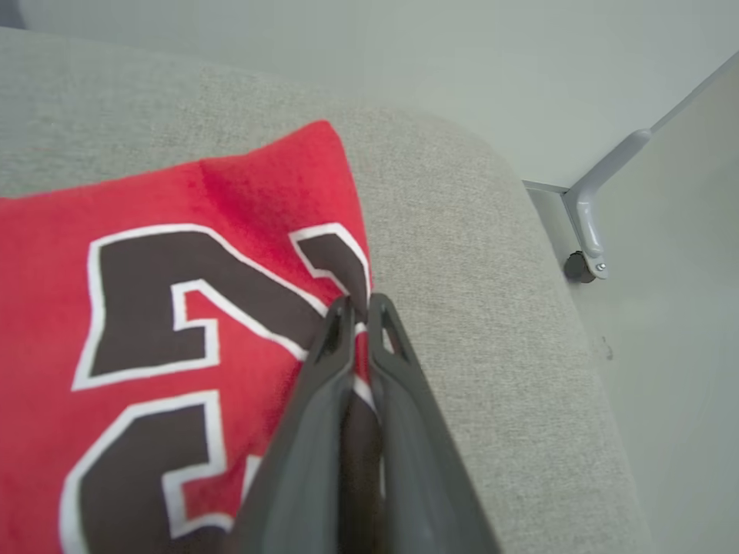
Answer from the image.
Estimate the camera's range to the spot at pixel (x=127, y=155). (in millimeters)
173 millimeters
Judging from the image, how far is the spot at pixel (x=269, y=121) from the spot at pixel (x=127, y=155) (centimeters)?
8.5 centimeters
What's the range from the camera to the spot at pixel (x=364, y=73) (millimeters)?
532 millimeters
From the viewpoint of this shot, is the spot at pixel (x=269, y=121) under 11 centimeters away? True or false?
false
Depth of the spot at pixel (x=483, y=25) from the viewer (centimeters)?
49.3 centimeters
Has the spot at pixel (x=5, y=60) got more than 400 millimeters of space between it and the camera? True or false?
false
